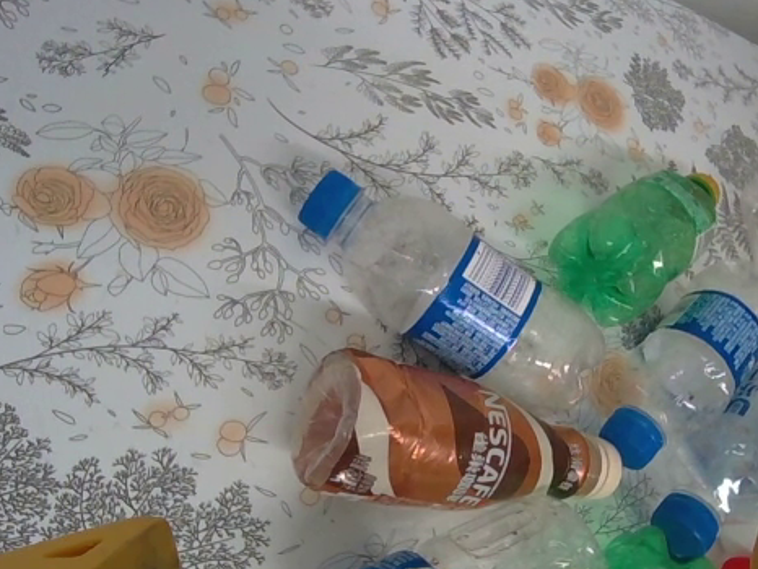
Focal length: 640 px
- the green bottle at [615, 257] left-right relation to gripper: Right
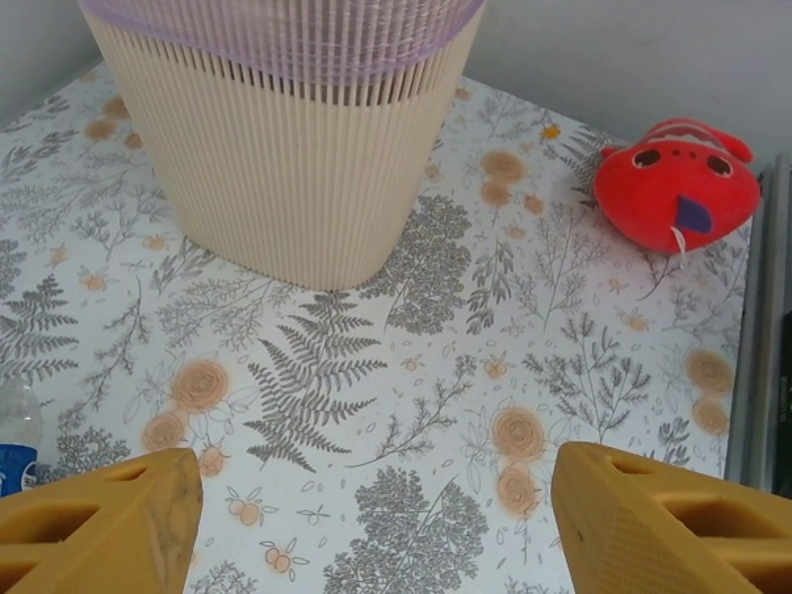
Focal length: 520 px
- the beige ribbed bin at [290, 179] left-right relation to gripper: Left
